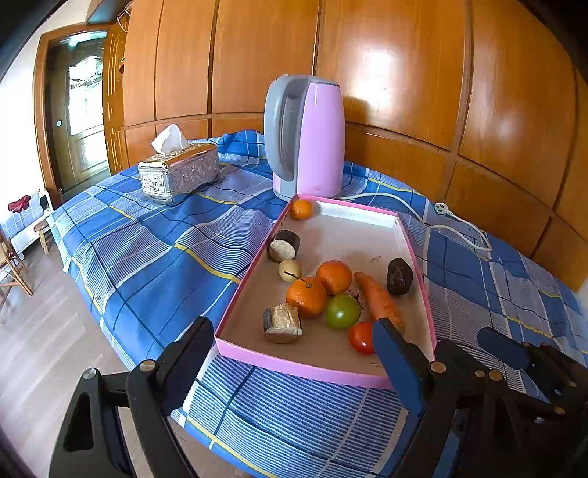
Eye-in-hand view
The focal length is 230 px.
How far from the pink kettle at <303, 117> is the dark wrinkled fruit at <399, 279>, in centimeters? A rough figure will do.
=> 29
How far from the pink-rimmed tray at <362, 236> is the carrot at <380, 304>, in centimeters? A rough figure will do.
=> 16
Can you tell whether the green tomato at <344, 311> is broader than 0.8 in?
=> Yes.
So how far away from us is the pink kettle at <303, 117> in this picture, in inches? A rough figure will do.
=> 13
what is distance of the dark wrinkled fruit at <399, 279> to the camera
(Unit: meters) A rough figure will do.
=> 0.23
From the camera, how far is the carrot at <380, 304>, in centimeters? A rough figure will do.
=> 20
